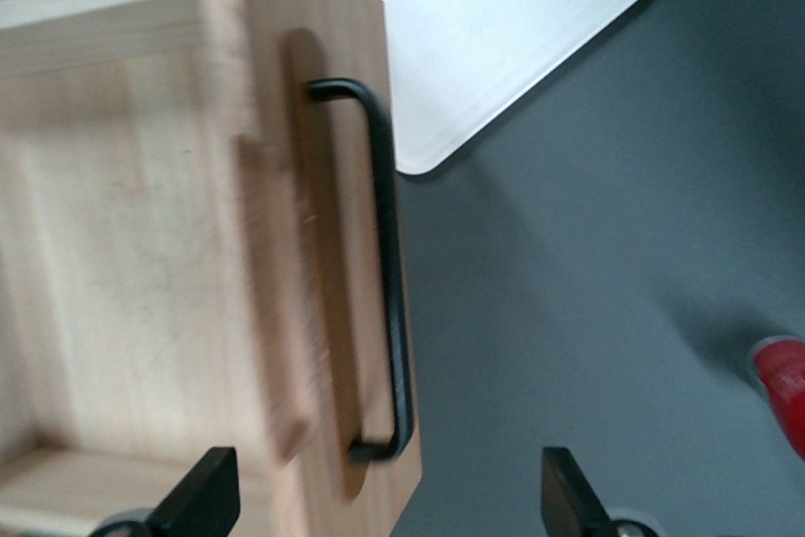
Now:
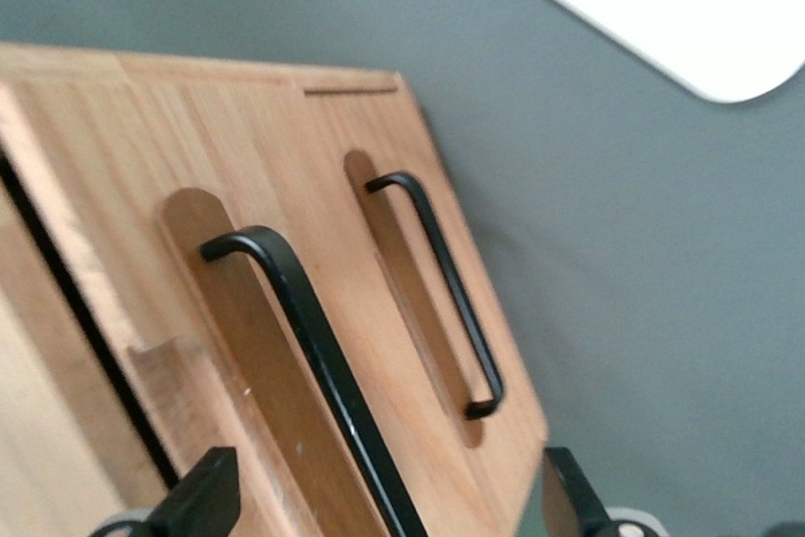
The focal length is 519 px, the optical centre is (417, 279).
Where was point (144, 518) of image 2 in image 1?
on the gripper
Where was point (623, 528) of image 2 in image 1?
on the gripper
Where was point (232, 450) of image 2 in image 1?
on the gripper
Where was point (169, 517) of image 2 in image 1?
on the gripper
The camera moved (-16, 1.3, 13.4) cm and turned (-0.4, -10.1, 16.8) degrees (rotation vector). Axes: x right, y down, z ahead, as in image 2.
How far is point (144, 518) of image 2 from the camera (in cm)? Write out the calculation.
Match in image 1: it moves with the camera, so can't triangulate
Depth by eye ~ 10.5 cm
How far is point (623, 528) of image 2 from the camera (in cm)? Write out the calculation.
Match in image 1: it moves with the camera, so can't triangulate
Depth by eye ~ 9.5 cm
